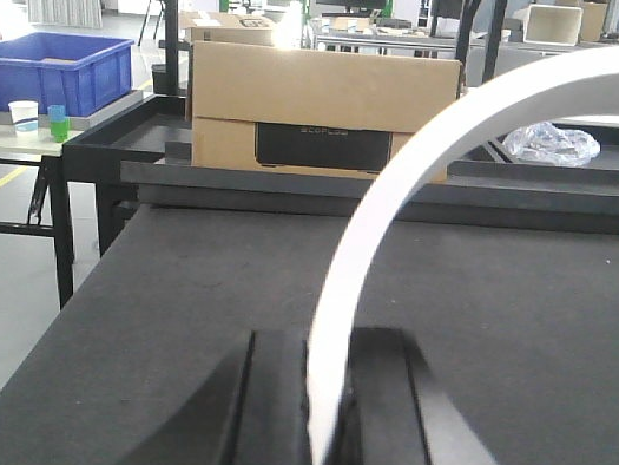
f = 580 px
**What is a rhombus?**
A rhombus is a four-sided shape whose sides are all the same length.

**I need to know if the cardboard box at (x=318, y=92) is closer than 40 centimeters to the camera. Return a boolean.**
false

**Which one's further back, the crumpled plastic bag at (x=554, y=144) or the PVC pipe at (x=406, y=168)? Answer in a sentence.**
When the crumpled plastic bag at (x=554, y=144) and the PVC pipe at (x=406, y=168) are compared by camera distance, the farther is the crumpled plastic bag.

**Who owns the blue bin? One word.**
Unknown

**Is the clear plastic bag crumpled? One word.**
Yes

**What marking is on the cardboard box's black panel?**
The black panel has a line of pale lettering near its top.

